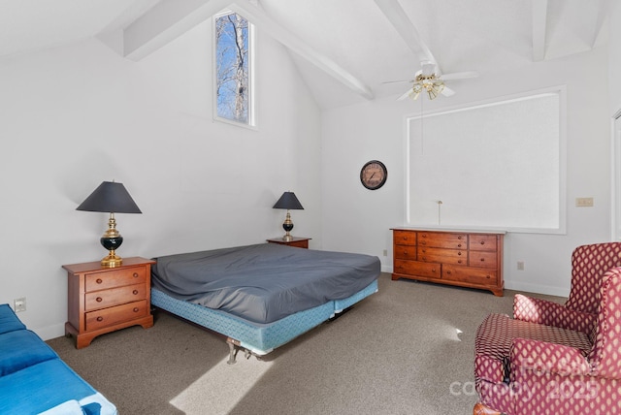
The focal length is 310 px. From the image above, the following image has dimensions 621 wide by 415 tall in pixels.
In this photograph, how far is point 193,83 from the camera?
395 cm

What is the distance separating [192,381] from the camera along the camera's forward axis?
2.04m

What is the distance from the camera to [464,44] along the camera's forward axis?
4121 millimetres

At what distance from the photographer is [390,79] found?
16.3 feet

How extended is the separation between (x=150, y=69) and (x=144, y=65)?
8cm

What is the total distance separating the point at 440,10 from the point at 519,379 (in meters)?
4.00

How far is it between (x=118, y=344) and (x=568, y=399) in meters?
3.00

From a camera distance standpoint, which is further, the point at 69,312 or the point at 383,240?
the point at 383,240

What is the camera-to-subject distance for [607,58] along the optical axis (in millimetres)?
3586

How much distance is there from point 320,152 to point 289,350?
169 inches

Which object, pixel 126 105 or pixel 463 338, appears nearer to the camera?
pixel 463 338

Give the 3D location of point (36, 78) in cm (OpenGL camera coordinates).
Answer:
(-237, 112, -270)

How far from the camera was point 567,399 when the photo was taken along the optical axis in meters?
1.37

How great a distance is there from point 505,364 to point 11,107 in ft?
12.9

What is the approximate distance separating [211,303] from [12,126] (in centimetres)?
221

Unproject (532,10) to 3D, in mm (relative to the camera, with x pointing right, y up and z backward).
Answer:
(2266, 2018, -3184)

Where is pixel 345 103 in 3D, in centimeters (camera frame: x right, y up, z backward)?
(65, 193, -576)

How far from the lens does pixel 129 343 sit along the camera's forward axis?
2.61m

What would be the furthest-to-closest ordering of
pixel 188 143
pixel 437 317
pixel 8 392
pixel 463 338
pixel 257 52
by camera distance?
pixel 257 52
pixel 188 143
pixel 437 317
pixel 463 338
pixel 8 392

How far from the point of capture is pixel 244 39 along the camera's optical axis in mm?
4730

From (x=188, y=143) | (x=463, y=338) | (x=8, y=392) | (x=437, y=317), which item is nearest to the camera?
(x=8, y=392)

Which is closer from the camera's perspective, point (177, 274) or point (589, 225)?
point (177, 274)

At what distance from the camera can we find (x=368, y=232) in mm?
5566
